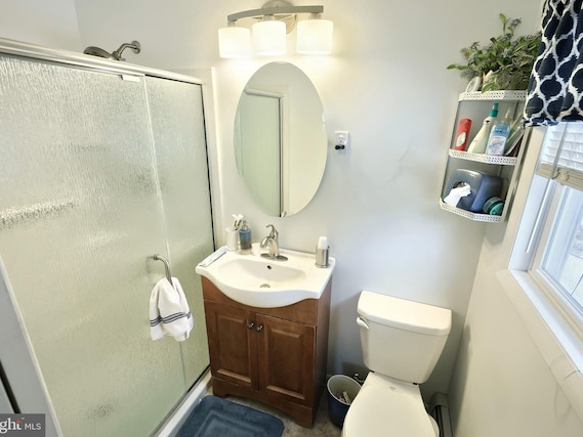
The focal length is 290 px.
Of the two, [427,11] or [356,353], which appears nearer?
[427,11]

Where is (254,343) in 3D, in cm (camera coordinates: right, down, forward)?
(-19, 66, 154)

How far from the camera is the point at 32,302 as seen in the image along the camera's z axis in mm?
994

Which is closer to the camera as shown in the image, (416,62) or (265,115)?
(416,62)

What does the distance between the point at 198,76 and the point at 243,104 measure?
29 centimetres

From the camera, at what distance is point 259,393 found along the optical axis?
5.41 feet

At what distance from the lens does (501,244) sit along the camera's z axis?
3.64 feet

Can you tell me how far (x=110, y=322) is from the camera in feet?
4.15

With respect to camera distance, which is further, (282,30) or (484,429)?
(282,30)

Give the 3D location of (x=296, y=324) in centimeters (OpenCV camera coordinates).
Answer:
(3, 52, 141)

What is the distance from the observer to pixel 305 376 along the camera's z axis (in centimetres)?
149

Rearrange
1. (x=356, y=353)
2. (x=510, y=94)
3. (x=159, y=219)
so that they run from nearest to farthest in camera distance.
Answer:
(x=510, y=94)
(x=159, y=219)
(x=356, y=353)

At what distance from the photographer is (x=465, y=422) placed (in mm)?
1237

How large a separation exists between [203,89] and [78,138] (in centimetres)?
75

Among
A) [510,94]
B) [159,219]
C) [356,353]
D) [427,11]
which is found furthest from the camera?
[356,353]

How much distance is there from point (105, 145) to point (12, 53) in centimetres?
36

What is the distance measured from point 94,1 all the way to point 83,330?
1709mm

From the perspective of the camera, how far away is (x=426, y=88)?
122 centimetres

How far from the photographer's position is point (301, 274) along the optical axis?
155cm

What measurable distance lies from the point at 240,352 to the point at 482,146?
1529 mm

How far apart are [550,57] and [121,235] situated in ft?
5.15

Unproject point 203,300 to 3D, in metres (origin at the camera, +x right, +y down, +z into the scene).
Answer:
(-0.50, 0.47, 1.68)

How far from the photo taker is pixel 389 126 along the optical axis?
132 centimetres
